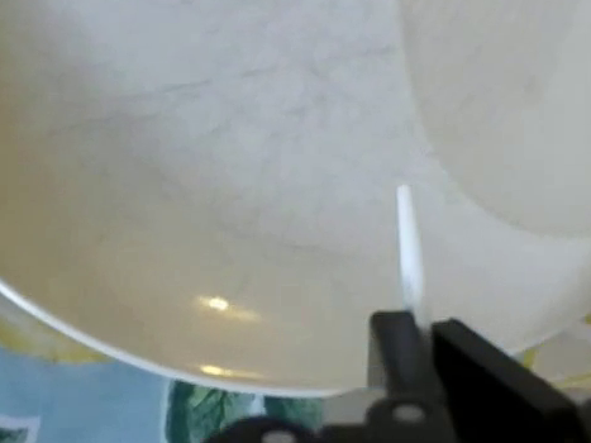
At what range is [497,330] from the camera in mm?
211

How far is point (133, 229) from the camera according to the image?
0.693ft

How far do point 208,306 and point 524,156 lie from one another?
0.084 m

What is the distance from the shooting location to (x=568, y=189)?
0.222 m

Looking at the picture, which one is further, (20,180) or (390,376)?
(20,180)

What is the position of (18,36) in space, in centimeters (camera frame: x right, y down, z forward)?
(-6.3, -4.2, 21.0)

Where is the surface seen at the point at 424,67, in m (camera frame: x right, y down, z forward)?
(0.031, -0.037, 0.226)

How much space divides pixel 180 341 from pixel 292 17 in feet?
0.267

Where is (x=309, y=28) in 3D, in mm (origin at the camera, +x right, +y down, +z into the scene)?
(3, -46, 223)

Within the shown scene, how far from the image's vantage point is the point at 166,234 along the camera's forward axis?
0.701ft

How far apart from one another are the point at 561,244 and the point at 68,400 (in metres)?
0.124

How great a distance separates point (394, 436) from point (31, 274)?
0.101m

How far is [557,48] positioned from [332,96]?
0.184 feet

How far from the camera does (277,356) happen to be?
0.205 metres

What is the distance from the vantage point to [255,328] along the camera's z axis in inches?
8.24

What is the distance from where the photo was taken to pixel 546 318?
0.689 ft

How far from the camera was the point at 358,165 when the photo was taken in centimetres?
22.4

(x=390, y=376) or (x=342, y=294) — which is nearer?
(x=390, y=376)

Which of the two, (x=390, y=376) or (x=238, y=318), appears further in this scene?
(x=238, y=318)

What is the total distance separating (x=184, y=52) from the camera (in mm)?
218
